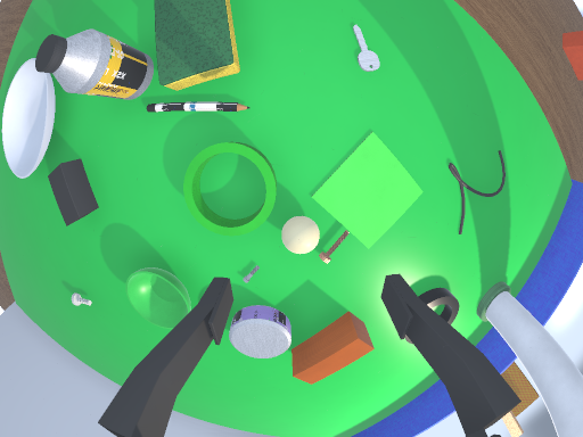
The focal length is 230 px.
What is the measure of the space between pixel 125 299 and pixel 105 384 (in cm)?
44.3

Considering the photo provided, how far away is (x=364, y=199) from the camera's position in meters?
0.249

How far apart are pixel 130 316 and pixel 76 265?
13.3 centimetres

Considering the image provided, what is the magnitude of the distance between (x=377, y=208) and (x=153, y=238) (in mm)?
278

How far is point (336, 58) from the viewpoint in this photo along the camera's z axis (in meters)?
0.197

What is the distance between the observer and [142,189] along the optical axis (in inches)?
9.34

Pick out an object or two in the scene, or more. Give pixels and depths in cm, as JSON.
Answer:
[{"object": "ball", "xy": [300, 235], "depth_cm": 22.1}, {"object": "pencil", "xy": [196, 106], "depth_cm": 20.2}, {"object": "tile", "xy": [368, 191], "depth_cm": 24.5}, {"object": "can", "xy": [260, 331], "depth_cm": 27.0}, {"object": "bolt", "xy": [333, 248], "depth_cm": 26.0}, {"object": "block", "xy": [331, 348], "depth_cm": 27.4}]

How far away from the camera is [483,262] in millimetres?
294

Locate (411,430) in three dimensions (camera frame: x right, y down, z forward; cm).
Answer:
(33.4, 59.1, 38.6)

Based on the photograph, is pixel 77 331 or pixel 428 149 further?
pixel 77 331

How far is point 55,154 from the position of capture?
0.684 ft

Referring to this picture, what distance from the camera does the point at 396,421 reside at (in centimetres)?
45.0

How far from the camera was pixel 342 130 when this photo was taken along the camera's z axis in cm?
22.5

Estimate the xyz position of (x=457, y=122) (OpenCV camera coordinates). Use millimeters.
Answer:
(206, -120, 219)

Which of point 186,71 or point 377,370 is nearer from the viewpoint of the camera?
point 186,71

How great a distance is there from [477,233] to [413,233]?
0.128m

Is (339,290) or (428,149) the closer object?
(428,149)

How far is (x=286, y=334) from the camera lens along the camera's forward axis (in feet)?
0.899
